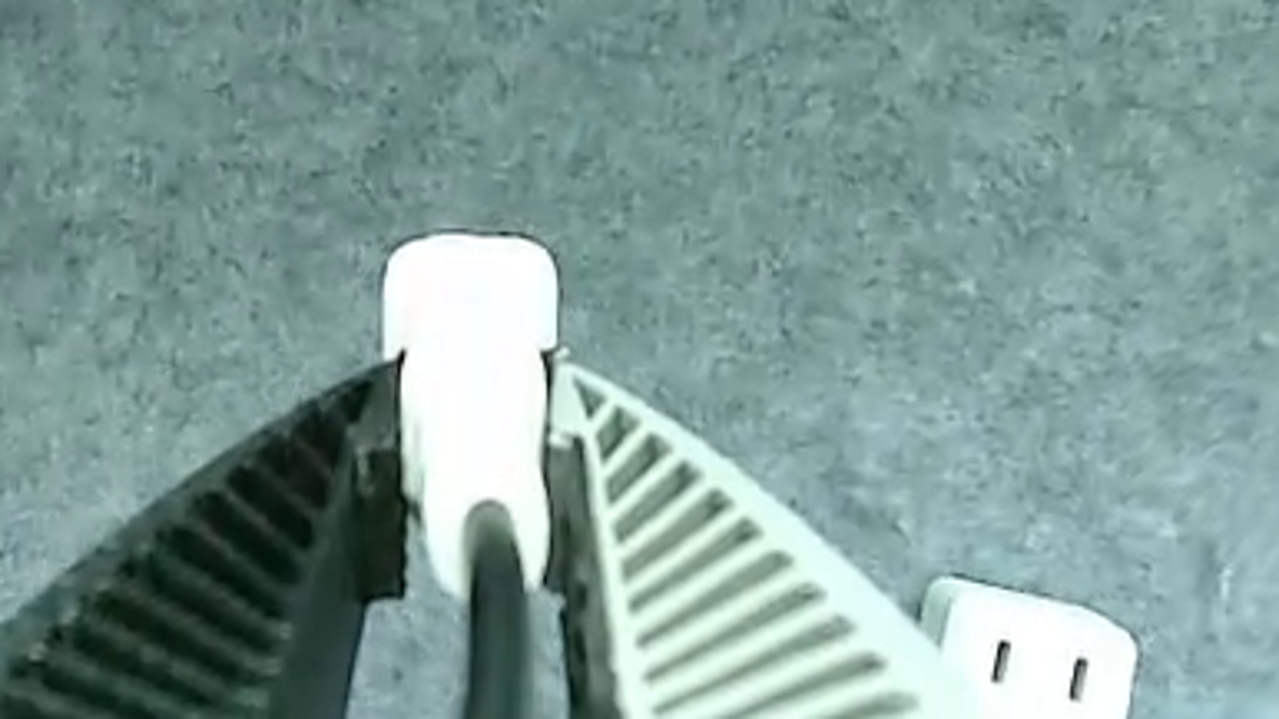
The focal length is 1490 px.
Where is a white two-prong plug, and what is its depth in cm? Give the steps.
Location: (468, 342)
Edges: (402, 414), (545, 414)
Apparent size = 545 − 402 = 143 px
Physical size ≈ 1.2 cm
Depth = focal length × physical size / apparent size = 1490 × 1.2 / 143 = 12.5 cm
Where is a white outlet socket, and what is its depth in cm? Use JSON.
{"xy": [1035, 657], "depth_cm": 23.2}
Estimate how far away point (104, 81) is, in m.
0.273
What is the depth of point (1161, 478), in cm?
25.6
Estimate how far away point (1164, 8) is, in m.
0.268
